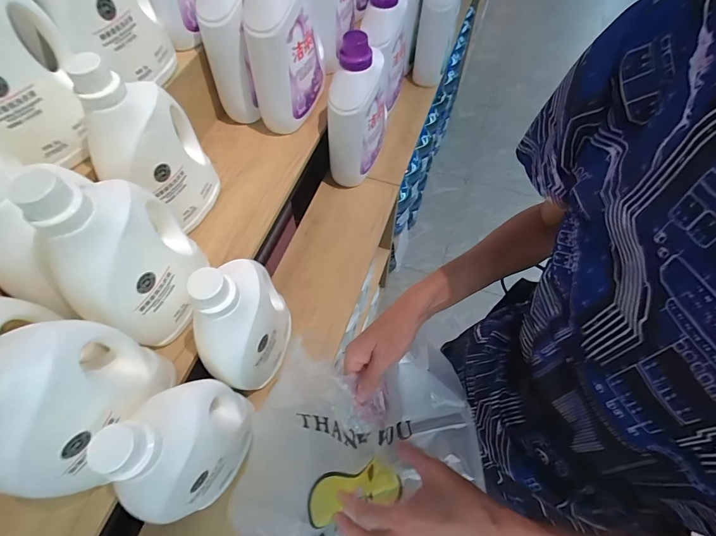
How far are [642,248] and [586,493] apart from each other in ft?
0.997

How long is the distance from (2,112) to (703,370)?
0.802m

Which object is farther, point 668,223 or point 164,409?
point 164,409

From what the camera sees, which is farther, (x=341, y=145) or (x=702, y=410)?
(x=341, y=145)

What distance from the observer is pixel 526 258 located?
0.455 meters

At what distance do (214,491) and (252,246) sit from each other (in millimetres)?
427

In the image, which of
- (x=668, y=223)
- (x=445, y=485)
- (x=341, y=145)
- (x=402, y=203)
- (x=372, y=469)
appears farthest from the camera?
(x=402, y=203)

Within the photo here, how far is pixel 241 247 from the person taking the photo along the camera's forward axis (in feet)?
2.376

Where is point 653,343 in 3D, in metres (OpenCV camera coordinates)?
(0.192, 0.049, 0.235)

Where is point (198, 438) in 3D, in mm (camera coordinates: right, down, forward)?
(-219, 234, 496)

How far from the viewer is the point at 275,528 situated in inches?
17.70

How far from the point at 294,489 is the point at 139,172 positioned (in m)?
0.535

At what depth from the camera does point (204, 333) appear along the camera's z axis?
49.7 cm

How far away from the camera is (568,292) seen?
12.09 inches

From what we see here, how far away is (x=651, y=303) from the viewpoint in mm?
233

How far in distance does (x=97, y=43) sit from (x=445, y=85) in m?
1.096

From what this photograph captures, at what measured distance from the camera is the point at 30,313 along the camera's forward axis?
0.455m

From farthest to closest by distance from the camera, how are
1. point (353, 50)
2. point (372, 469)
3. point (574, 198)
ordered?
point (353, 50), point (372, 469), point (574, 198)

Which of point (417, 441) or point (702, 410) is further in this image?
point (417, 441)

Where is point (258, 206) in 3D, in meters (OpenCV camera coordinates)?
(-0.213, -0.132, 0.773)

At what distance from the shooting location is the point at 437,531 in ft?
1.022

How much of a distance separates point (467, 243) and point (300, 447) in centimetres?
138.2

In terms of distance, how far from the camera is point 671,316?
0.726 feet
